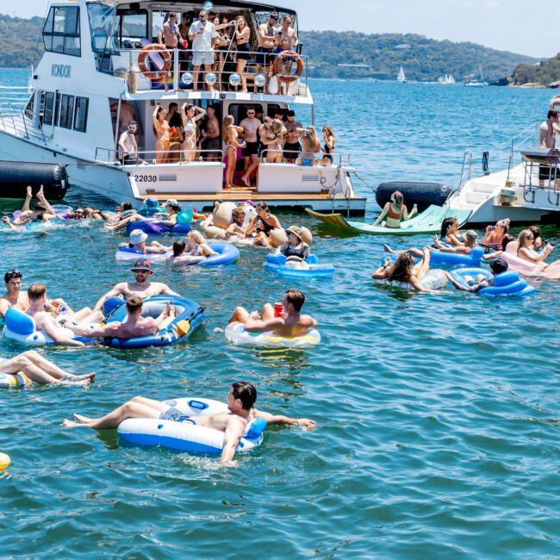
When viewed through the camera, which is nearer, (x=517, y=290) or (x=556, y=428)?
(x=556, y=428)

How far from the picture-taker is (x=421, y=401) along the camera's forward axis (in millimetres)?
11852

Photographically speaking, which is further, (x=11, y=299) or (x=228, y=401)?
(x=11, y=299)

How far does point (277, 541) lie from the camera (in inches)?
331

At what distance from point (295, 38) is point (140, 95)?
452 cm

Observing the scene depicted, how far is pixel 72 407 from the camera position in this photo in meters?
11.1

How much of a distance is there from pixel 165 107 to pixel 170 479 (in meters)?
16.1

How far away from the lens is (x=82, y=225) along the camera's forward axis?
21.7 meters

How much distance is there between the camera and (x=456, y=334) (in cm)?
1473

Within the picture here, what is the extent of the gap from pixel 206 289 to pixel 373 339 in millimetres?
3696

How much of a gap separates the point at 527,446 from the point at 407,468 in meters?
1.59

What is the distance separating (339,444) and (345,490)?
1.08 metres

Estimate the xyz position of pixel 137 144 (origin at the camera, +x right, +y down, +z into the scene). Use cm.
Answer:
(-368, -350, 2409)

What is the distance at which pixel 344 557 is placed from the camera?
8195 millimetres

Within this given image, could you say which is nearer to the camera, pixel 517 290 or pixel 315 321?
pixel 315 321

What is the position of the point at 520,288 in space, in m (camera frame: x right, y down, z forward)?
(4.37, 0.15, 16.94)

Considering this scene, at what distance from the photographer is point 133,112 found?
24.1 meters

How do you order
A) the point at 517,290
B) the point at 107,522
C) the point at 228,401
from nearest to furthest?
1. the point at 107,522
2. the point at 228,401
3. the point at 517,290

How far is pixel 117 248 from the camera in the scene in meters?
19.9

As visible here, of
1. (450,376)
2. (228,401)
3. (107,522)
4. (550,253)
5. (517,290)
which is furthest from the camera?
(550,253)

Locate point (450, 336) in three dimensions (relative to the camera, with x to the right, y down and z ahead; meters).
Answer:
(2.66, 0.88, 14.60)

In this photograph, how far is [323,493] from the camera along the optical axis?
366 inches

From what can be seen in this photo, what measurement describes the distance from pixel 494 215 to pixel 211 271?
28.8 feet
